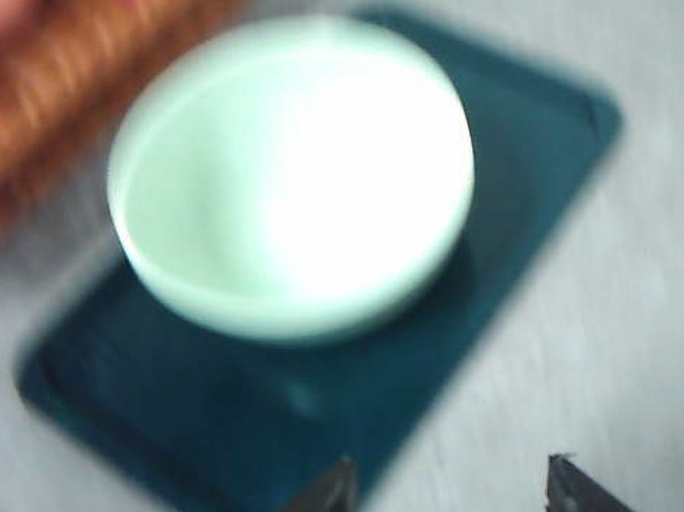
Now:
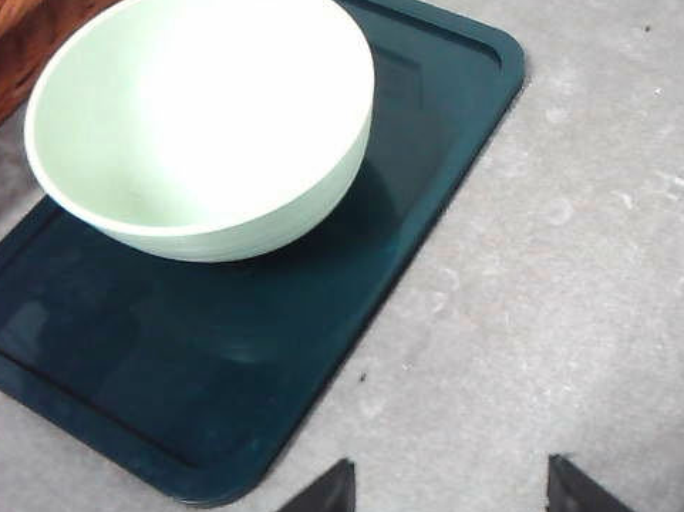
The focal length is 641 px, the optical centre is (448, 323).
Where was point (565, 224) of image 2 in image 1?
[658, 296]
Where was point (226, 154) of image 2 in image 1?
[308, 206]
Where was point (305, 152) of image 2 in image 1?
[388, 209]
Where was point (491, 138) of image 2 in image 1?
[581, 197]
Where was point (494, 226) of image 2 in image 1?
[581, 295]
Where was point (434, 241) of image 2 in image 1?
[518, 308]
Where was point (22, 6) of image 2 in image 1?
[107, 51]
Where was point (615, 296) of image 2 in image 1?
out of view
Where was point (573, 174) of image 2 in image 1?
[668, 240]
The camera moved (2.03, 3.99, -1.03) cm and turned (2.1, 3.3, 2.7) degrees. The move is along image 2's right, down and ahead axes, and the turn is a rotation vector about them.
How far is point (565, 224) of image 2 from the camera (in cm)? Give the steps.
Match in image 1: (658, 296)
Lens distortion: small
With the camera's turn undone = (658, 296) rotated by (-2.1, -3.3, -2.7) degrees = (617, 311)
Disparity in y = 311 - 224 = 87 px
Pixels from centre = 311 - 323 = -12 px
Depth = (focal length * move down - pixels from centre * move ahead) / disparity = (641 * 3.99 - (-12) * (-1.03)) / 87 = (2557.59 - 12.36) / 87 = 2545.23 / 87 = 29.3 cm
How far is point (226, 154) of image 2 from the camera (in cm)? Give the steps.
Match in image 1: (308, 206)
Lens distortion: small
With the camera's turn undone = (308, 206) rotated by (-2.1, -3.3, -2.7) degrees = (265, 236)
Disparity in y = 236 - 154 = 82 px
Pixels from centre = 236 - 323 = -87 px
Depth = (focal length * move down - pixels from centre * move ahead) / disparity = (641 * 3.99 - (-87) * (-1.03)) / 82 = (2557.59 - 89.61) / 82 = 2467.98 / 82 = 30.1 cm
